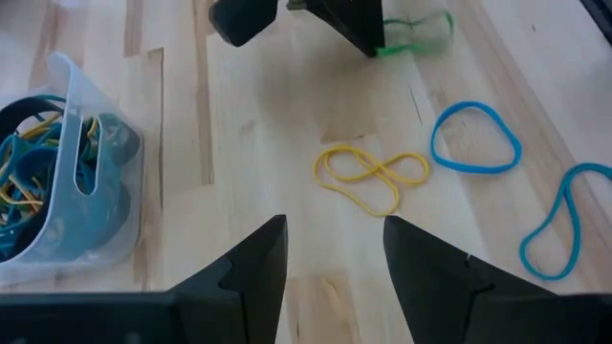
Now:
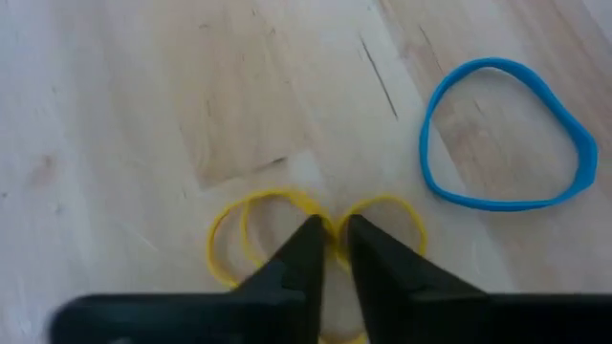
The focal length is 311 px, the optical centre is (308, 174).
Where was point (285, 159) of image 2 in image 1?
[363, 136]
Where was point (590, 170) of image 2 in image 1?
[519, 160]
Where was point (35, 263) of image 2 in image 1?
[239, 165]
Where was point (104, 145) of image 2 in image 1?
[278, 119]
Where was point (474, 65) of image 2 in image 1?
[464, 104]
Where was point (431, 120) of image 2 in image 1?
[439, 127]
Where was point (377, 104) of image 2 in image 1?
[412, 117]
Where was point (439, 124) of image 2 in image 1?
[443, 131]
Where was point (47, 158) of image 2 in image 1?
[251, 121]
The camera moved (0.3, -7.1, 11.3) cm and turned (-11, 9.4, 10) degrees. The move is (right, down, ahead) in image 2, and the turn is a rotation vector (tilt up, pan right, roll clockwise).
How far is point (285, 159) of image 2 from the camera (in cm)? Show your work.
Match in image 1: (363, 136)
Lens distortion: small
With the camera's turn undone = (363, 136) rotated by (11, -9.4, -10) degrees = (300, 69)
Parallax in y = 69 − 159 = -90 px
Pixels from centre = 69 − 174 = -105 px
Depth = (focal length × move down − pixels from centre × move ahead) ÷ parallax = (311 × (-7.1) − (-105) × 11.3) ÷ (-90) = (-2208.1 − (-1186.5)) ÷ (-90) = -1021.6 ÷ (-90) = 11.4 cm
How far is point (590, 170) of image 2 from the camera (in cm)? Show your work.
Match in image 1: (519, 160)
Lens distortion: small
With the camera's turn undone = (519, 160) rotated by (11, -9.4, -10) degrees = (447, 72)
Parallax in x = 447 − 590 = -143 px
Pixels from centre = 447 − 308 = 139 px
Depth = (focal length × move right − pixels from centre × move ahead) ÷ parallax = (311 × 0.3 − 139 × 11.3) ÷ (-143) = (93.3 − 1570.7) ÷ (-143) = -1477.4 ÷ (-143) = 10.3 cm
